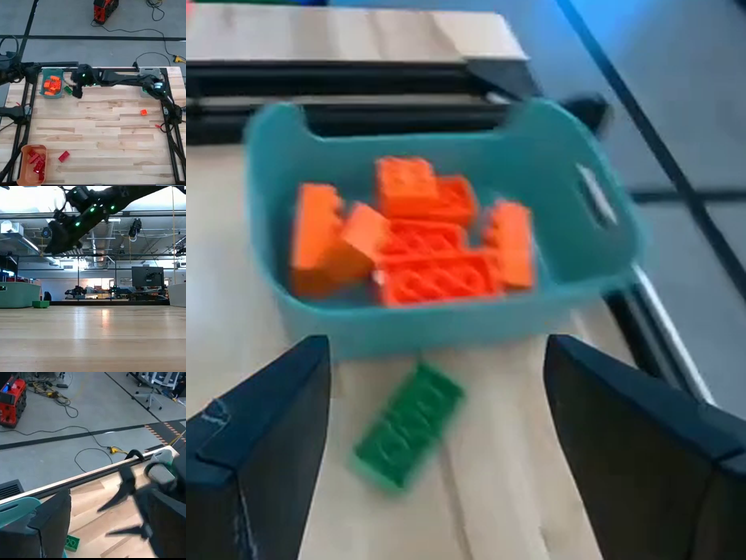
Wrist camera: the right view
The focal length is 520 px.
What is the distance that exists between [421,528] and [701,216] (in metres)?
1.773

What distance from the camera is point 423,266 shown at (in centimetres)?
29.0

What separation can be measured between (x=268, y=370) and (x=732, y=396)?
5.037ft

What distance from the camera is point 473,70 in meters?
0.444

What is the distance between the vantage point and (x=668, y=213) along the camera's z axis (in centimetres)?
177.7

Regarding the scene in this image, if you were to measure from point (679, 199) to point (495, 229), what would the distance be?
1.669 metres

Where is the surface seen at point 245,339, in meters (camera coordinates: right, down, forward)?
(-0.125, 0.034, 0.283)

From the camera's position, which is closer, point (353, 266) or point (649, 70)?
point (353, 266)

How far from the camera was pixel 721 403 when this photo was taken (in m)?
1.395

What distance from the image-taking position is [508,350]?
32.6 cm

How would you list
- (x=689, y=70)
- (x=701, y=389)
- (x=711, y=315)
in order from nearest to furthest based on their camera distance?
(x=701, y=389) → (x=711, y=315) → (x=689, y=70)

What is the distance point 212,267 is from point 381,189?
11.5 cm

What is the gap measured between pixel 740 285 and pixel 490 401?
1582mm

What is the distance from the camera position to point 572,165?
13.59 inches

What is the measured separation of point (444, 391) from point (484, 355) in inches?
1.94

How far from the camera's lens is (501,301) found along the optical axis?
0.248 m

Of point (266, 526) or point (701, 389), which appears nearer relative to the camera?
point (266, 526)

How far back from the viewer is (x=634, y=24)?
8.228 feet

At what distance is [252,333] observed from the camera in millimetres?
287

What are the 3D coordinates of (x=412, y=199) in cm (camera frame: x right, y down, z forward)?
(-3.3, -4.9, 31.5)

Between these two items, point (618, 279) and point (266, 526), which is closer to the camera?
point (266, 526)

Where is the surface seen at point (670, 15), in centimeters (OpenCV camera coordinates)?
(98.6, -129.4, 264.3)

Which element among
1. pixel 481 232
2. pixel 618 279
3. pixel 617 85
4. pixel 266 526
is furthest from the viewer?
pixel 617 85
